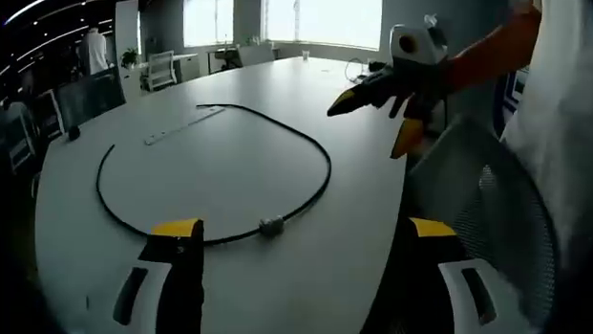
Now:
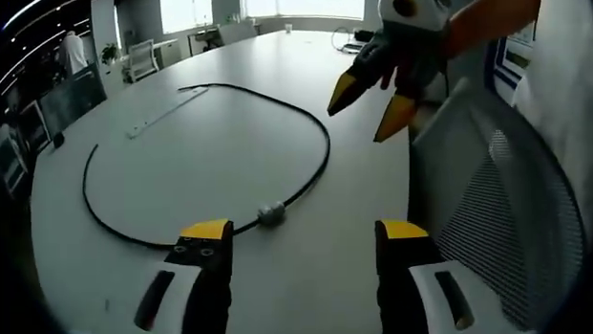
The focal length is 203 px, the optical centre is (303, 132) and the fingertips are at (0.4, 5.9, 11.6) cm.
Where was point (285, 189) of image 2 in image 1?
[286, 205]
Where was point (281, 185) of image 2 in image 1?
[282, 202]
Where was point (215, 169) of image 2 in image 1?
[224, 183]
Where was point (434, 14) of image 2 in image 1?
[432, 51]
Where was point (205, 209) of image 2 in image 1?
[207, 213]
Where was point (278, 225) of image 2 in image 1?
[276, 236]
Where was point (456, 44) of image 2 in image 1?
[458, 81]
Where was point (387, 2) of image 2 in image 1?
[395, 40]
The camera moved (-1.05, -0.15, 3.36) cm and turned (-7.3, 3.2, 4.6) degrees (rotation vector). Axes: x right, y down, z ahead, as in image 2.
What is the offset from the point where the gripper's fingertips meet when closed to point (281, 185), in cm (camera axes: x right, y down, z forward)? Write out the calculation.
Same point in image 1: (282, 202)
Lens distortion: small
With the camera's turn undone = (282, 202) rotated by (7.3, -3.2, -4.6) degrees = (276, 176)
Disparity in y = 176 - 185 = -9 px, too small to triangulate
Depth ≈ 27.4 cm
Right of the camera ≈ -3.1 cm
Down from the camera ≈ 7.3 cm
Offset = (right, down, depth) - fingertips = (-3.1, 7.3, 27.4) - (0.4, 5.9, 11.6) = (-3.5, 1.4, 15.8) cm
Between the fingers? no
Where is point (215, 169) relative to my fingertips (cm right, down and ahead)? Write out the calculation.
Same point in image 1: (224, 183)
Lens distortion: small
With the camera's turn undone = (224, 183) rotated by (7.3, -3.2, -4.6) degrees = (216, 164)
Disparity in y = 164 - 169 = -5 px, too small to triangulate
Depth ≈ 29.7 cm
Right of the camera ≈ -14.0 cm
Down from the camera ≈ 5.9 cm
Offset = (right, down, depth) - fingertips = (-14.0, 5.9, 29.7) - (0.4, 5.9, 11.6) = (-14.4, 0.0, 18.1) cm
Between the fingers? no
